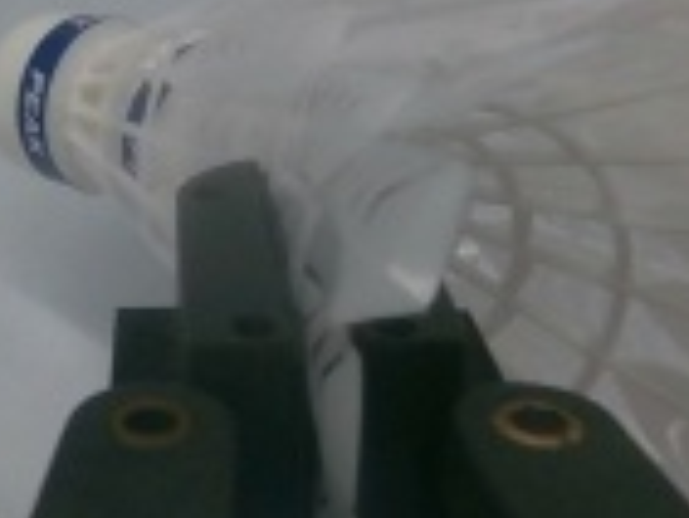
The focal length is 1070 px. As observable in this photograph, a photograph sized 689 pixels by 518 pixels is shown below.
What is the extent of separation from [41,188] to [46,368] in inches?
1.58

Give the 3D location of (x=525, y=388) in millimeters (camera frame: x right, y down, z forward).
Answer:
(12, 9, 79)

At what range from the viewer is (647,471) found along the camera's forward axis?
7.1cm

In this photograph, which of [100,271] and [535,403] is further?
[100,271]

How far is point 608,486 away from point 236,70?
0.315 ft

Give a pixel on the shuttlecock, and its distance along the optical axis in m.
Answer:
(515, 153), 0.166 m

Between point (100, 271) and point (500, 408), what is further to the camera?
point (100, 271)

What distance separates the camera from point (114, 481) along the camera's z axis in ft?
0.213

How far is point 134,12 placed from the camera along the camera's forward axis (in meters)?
0.219

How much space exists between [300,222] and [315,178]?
0.039 ft

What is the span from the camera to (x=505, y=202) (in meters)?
0.171

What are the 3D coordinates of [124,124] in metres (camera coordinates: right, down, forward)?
(-0.034, -0.021, 0.160)

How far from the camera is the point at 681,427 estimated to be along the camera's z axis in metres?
0.154

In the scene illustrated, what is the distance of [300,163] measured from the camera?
12.4cm

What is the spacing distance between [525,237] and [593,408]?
9.5cm

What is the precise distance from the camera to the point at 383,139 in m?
0.125

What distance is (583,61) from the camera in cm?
15.5
